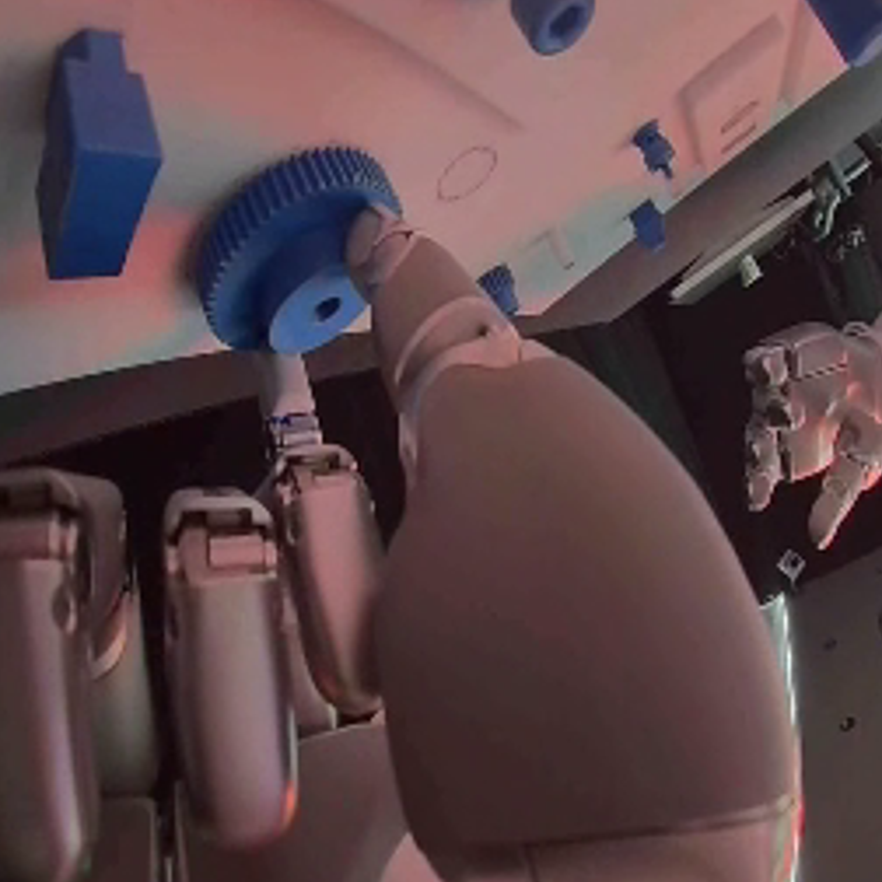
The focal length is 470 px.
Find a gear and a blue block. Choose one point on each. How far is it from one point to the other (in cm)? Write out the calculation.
Gear: pixel (302, 253), depth ≈ 11.5 cm
Blue block: pixel (99, 148), depth ≈ 4.9 cm
Difference in the image plane ≈ 1.5 cm
Depth difference = 11.5 - 4.9 = 6.6 cm
Total distance = √(difference in the image plane² + depth difference²) = √(1.5² + 6.6²) = 6.8 cm
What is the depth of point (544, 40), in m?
0.07
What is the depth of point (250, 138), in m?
0.09
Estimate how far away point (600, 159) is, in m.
0.19
